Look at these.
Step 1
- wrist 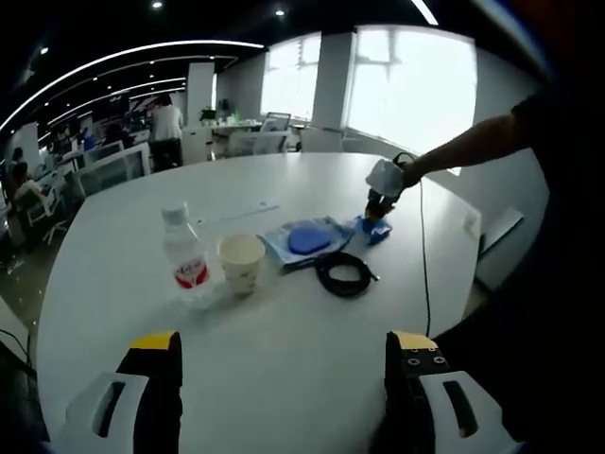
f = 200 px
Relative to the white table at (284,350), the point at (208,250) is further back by 14.7 cm.
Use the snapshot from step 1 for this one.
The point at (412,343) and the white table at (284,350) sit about 21.4 cm from each other.
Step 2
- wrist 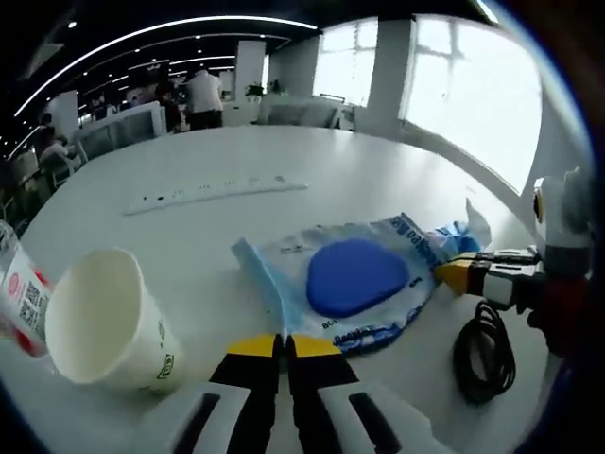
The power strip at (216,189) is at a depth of 28.1 cm.
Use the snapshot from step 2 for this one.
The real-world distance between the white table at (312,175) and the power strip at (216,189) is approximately 15.9 cm.
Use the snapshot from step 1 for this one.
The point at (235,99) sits 404.5 cm from the camera.
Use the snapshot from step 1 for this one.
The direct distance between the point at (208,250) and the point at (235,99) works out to 526.4 cm.
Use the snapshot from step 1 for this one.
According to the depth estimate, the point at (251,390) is 20.1 cm from the camera.
